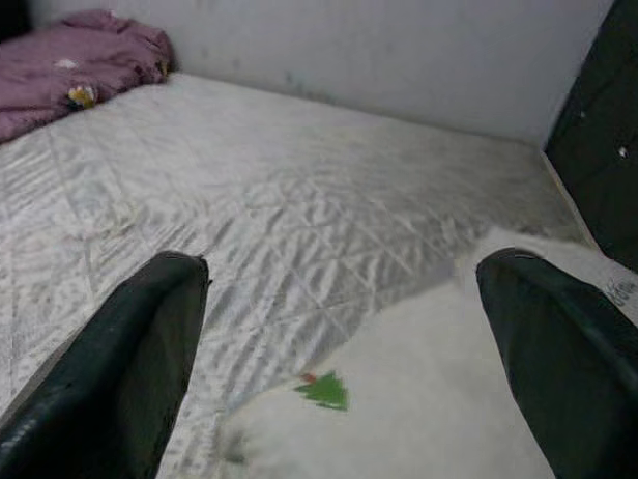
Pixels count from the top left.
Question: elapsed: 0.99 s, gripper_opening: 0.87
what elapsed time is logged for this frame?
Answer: 0.99 s

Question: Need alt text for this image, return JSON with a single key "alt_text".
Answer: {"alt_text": "Wrist-camera view of a bed with a pale quilted cover, a white cushion-like item with a green tree print between two dark gripper fingers, and purple fabric in the far corner."}

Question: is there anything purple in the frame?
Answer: Yes, there's a purple fabric bundle at the upper left.

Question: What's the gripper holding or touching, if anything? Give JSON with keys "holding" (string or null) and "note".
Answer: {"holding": null, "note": "Fingers are wide open with the white fabric item between and below them; no clear grasp, and contact can't be confirmed from this view."}

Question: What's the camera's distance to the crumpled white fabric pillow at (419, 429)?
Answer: 31.6 cm

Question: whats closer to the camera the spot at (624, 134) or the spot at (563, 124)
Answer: The spot at (624, 134)

